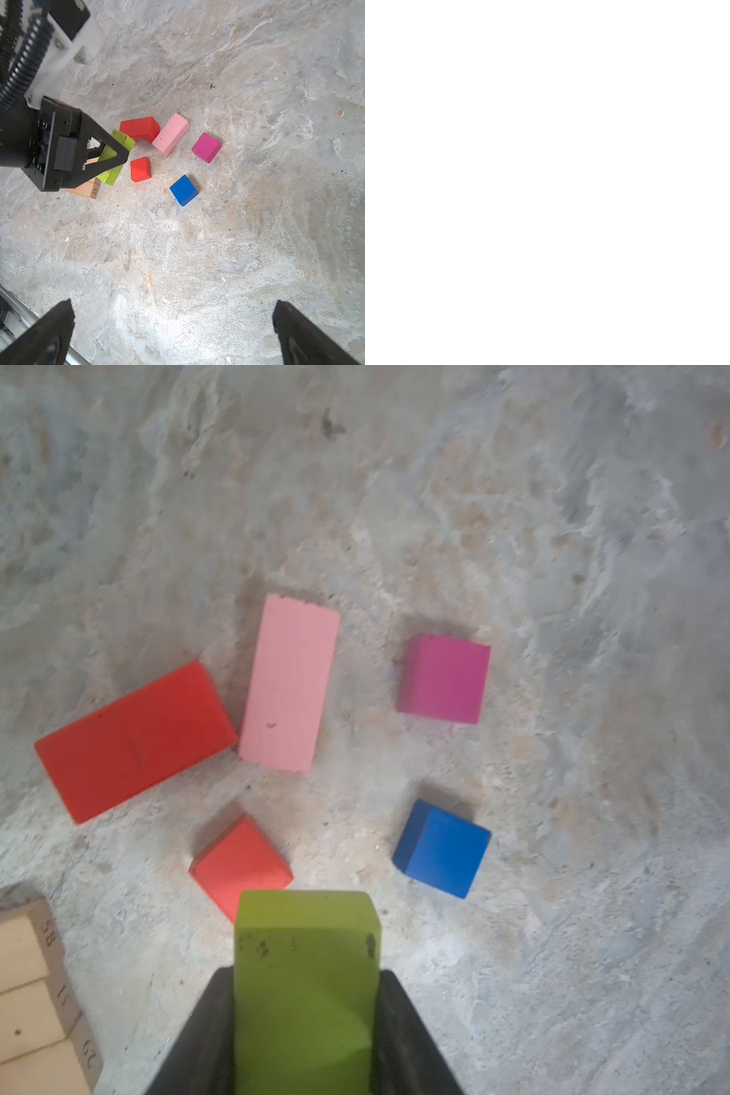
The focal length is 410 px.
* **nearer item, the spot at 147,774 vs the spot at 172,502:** The spot at 147,774.
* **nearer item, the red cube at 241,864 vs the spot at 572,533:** The red cube at 241,864.
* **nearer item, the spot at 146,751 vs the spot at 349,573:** The spot at 146,751.
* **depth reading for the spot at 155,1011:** 156 millimetres.
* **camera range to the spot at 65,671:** 143 millimetres.
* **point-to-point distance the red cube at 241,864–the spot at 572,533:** 190 millimetres.
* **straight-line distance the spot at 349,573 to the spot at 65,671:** 117 millimetres.
